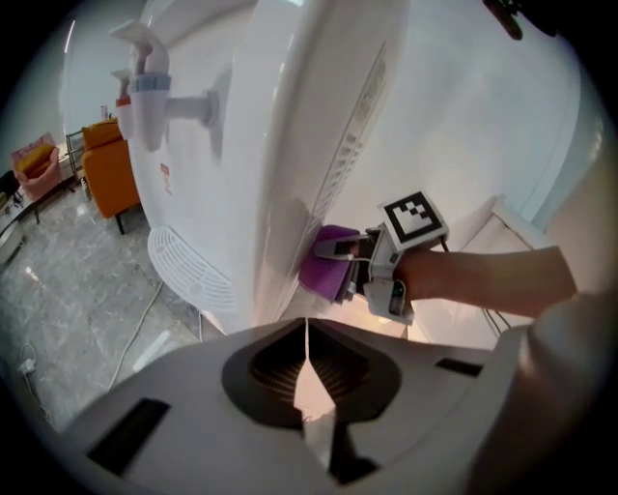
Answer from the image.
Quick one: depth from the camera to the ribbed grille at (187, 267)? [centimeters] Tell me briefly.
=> Looks like 19.2 cm.
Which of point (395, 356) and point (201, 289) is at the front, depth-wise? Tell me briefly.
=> Closer: point (395, 356)
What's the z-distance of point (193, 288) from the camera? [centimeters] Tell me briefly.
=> 17.7 cm or so.
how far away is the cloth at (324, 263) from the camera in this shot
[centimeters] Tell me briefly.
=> Close to 23.8 cm.
